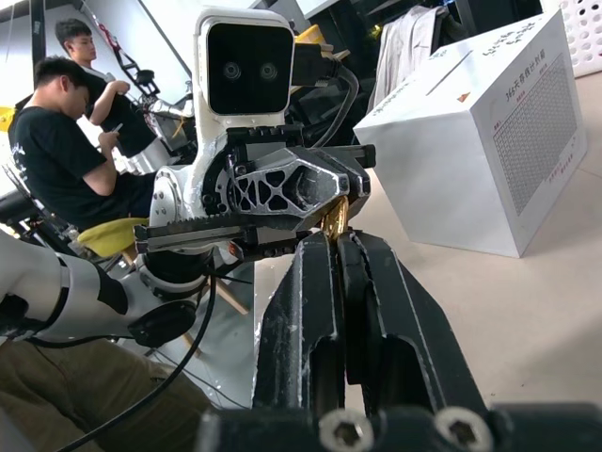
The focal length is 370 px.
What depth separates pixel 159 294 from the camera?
0.34 metres

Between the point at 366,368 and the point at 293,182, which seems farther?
the point at 293,182

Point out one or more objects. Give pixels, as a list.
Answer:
- coin [335,218]

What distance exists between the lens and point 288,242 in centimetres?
15.8

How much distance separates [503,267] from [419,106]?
0.487 feet

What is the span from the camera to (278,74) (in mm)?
176

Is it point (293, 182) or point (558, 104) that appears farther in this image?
point (558, 104)

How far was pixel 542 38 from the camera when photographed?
0.928 ft

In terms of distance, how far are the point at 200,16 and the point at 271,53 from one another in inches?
1.34

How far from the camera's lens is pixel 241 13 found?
0.530 feet

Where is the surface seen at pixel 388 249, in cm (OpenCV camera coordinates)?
(2.0, 0.5, 7.9)

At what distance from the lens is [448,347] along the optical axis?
0.06 metres

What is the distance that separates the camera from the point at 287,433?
4.8cm

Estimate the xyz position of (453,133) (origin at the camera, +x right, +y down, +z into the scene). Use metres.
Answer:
(0.112, -0.065, 0.262)

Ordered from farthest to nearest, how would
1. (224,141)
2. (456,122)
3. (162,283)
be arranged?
(162,283)
(456,122)
(224,141)

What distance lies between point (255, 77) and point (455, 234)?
0.773ft

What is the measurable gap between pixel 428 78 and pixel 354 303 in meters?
0.33

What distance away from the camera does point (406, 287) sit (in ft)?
0.23
